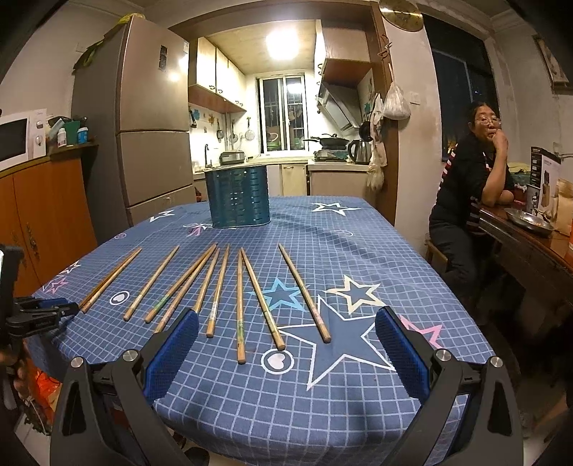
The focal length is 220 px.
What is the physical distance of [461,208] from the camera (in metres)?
0.78

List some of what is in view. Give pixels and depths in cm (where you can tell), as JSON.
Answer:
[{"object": "tall fridge", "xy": [150, 118], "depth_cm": 81.4}, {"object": "seated person", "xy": [473, 186]}, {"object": "table", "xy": [358, 402], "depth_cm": 12.3}, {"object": "microwave", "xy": [18, 138]}, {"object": "blue slotted utensil holder", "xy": [238, 195], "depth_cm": 48.4}, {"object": "window", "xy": [283, 111]}]

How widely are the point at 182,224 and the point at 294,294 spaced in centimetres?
45.2

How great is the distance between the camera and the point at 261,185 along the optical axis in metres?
0.49

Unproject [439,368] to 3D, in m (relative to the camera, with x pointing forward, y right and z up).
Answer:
(0.055, 0.055, -0.044)

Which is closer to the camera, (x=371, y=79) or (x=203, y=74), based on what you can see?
(x=371, y=79)

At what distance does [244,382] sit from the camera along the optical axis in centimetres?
14.7

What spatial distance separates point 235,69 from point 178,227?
299.9cm

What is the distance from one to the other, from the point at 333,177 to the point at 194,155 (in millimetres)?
1692

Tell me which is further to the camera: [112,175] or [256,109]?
[256,109]

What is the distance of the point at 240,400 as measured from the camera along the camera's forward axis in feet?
0.43

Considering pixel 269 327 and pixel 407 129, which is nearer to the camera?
pixel 269 327

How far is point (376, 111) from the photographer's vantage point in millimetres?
1172

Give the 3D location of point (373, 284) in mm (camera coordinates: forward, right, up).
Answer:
(263, 113, -51)

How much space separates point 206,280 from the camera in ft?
0.94

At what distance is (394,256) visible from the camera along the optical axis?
0.33 metres

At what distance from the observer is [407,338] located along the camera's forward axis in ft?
0.25

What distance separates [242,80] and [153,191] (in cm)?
283.6
